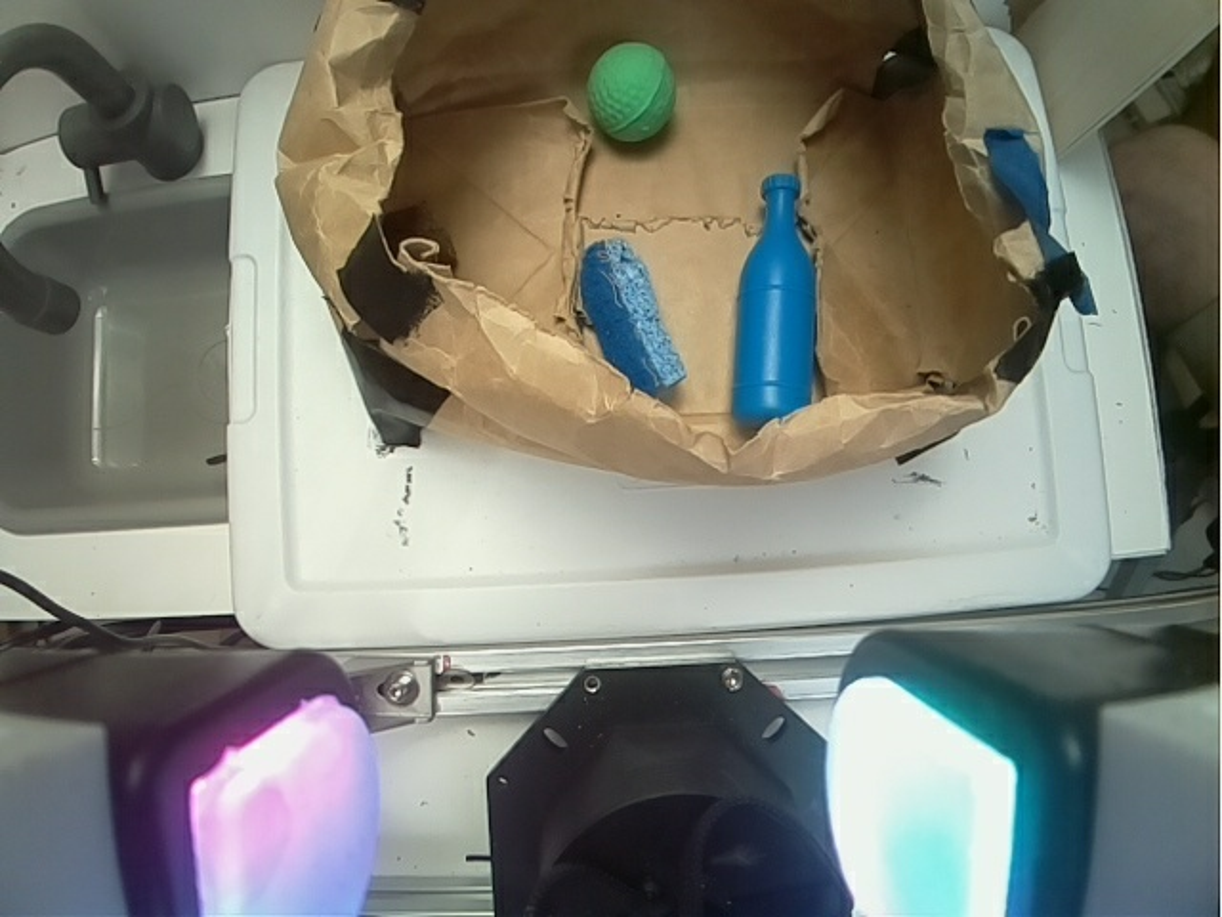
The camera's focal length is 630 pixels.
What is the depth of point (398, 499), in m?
0.285
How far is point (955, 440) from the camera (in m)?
0.276
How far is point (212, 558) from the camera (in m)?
0.290
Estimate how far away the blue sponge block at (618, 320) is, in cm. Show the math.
Actual size ≈ 2.7 cm
Edges: (595, 330), (656, 307)
Size in pixels = √((656 - 595)² + (330 - 307)²) = 65 px
Depth = focal length × actual size / size in pixels = 630 × 2.7 / 65 = 26.2 cm
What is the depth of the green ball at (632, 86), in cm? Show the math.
Actual size ≈ 4.2 cm
Edges: (632, 42), (632, 140)
Size in pixels = 140 - 42 = 98 px
Depth = focal length × actual size / size in pixels = 630 × 4.2 / 98 = 27.0 cm
